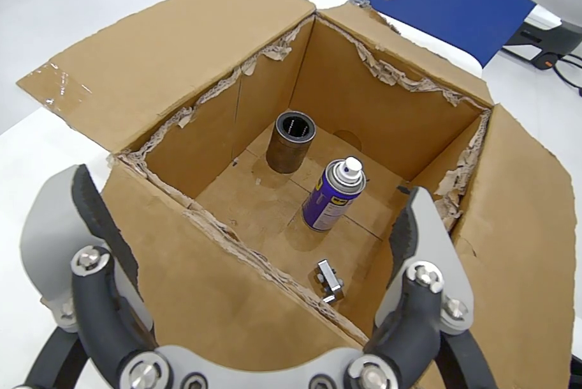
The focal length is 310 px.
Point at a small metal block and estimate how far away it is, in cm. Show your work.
Location: (331, 279)
Edge pixels: (323, 259), (335, 301)
Size in the image = sqrt((335 - 323)^2 + (301 - 259)^2) = 44 px
Physical size ≈ 4.5 cm
Distance = focal length * physical size / size in the image = 310 * 4.5 / 44 = 31.7 cm
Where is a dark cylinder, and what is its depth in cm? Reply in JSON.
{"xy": [291, 142], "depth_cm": 36.0}
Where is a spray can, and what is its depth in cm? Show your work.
Location: (333, 195)
Edge pixels: (319, 181), (349, 205)
Size in the image = sqrt((349 - 319)^2 + (205 - 181)^2) = 38 px
Physical size ≈ 4.0 cm
Distance = focal length * physical size / size in the image = 310 * 4.0 / 38 = 32.6 cm
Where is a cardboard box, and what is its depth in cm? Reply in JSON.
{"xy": [389, 120], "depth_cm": 39.9}
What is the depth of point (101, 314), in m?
0.071
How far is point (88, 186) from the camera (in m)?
0.095
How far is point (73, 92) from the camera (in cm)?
23.2
